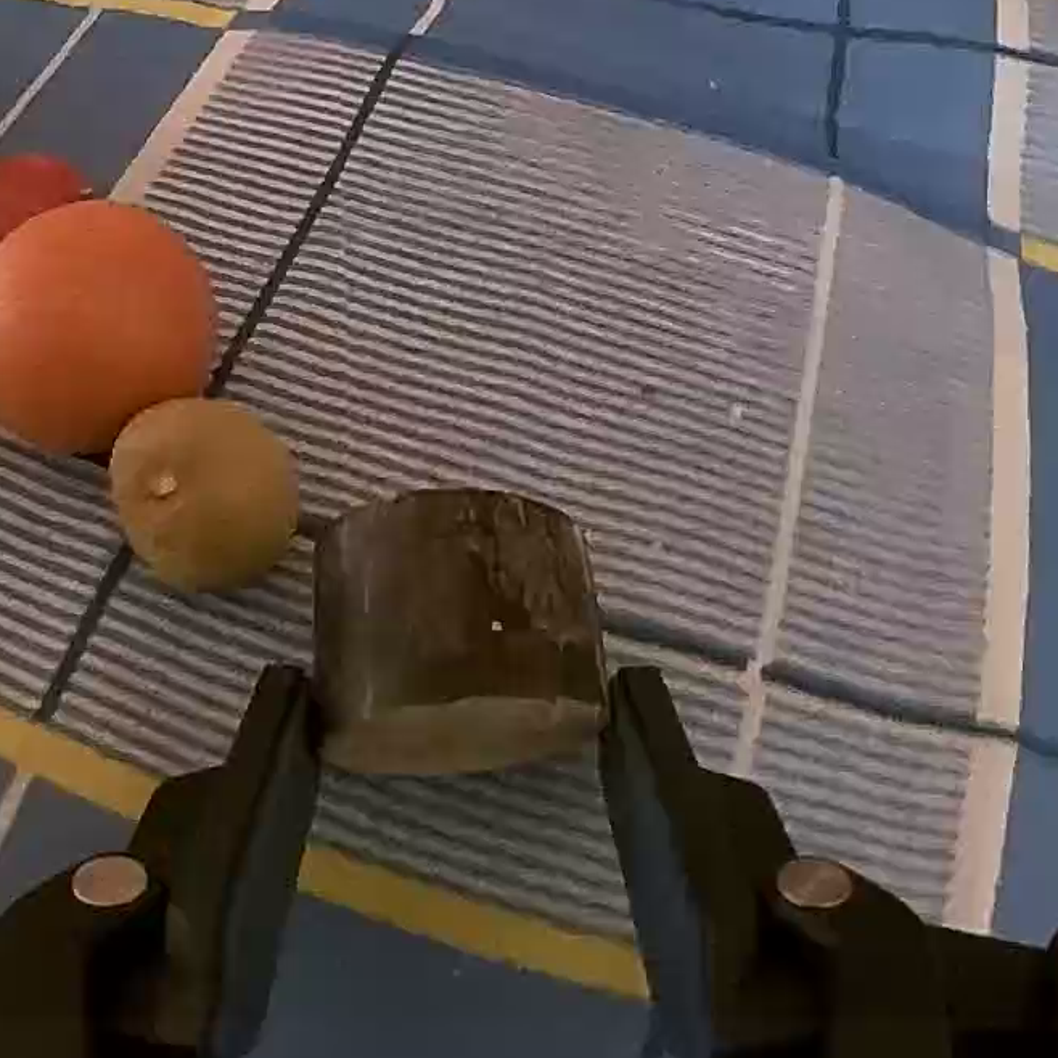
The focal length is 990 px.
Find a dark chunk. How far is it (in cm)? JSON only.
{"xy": [457, 650], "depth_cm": 10.3}
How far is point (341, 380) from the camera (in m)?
0.160
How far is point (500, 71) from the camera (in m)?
0.199
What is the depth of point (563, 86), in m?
0.198
